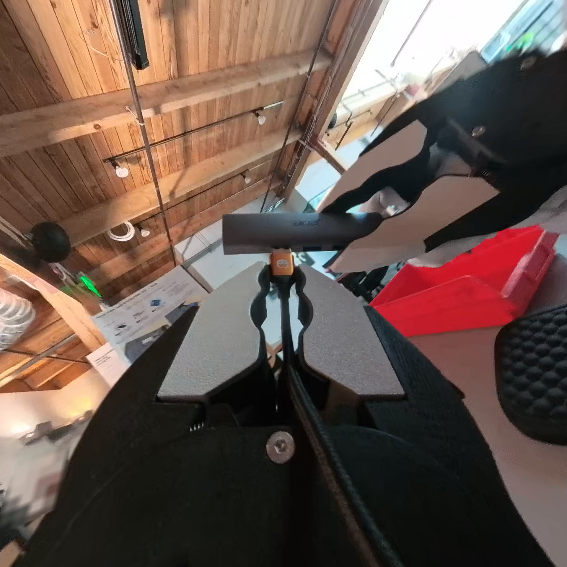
Compute the depth of the spot at pixel column 282, row 11 in camera coordinates. Answer in m. 2.77 m
I'd like to know how much farther the spot at pixel column 213, row 114 is than the spot at pixel column 98, row 163 from where the camera is. Answer in m. 0.59 m
In this picture, how far from the camera is the spot at pixel column 485, row 260, in m? 0.51 m
i need the depth for the spot at pixel column 186, row 99
Answer in m. 2.44 m
What's the depth to the spot at pixel column 84, row 220, in m? 2.89 m
